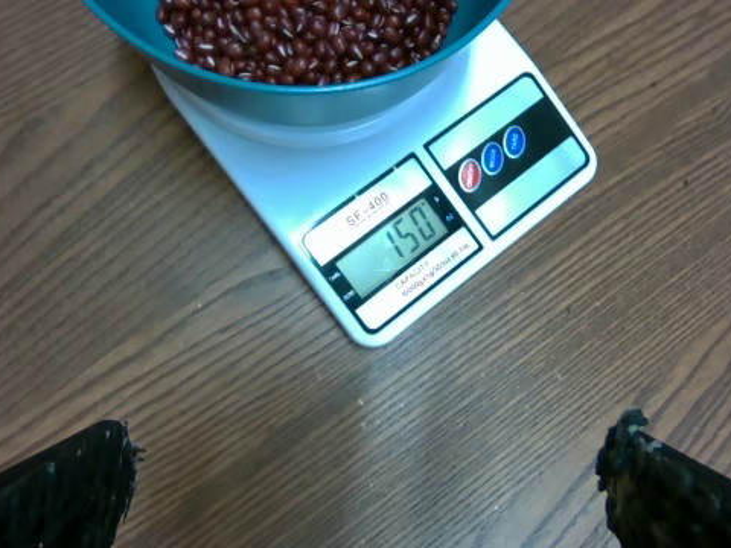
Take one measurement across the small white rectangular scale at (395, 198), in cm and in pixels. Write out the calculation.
Actual span ≈ 15.2 cm
Edges: (264, 221), (510, 35)
Span in pixels = √((510 - 264)² + (221 - 35)²) = 308 px
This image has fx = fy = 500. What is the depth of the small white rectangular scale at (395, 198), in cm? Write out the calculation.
Distance from the camera = focal length · actual span / span in pixels = 500 · 15.2 / 308 = 24.7 cm
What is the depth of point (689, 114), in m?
0.272
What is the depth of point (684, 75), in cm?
27.5
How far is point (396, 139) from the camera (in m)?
0.229
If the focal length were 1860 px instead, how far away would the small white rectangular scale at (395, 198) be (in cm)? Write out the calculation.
Distance from the camera = focal length · actual span / span in pixels = 1860 · 15.2 / 308 = 91.8 cm
